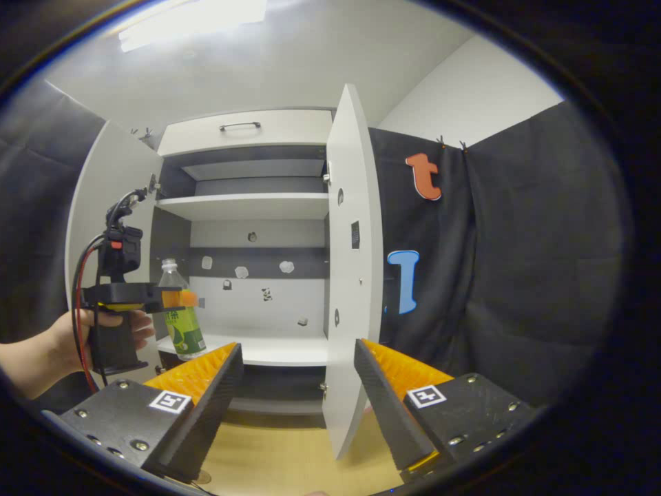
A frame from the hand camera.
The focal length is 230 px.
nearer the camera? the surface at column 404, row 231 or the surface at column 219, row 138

surface at column 219, row 138

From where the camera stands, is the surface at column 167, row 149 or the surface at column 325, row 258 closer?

surface at column 167, row 149

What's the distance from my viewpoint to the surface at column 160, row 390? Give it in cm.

5

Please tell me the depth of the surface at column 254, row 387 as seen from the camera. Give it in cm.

64

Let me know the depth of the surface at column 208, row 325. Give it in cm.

68

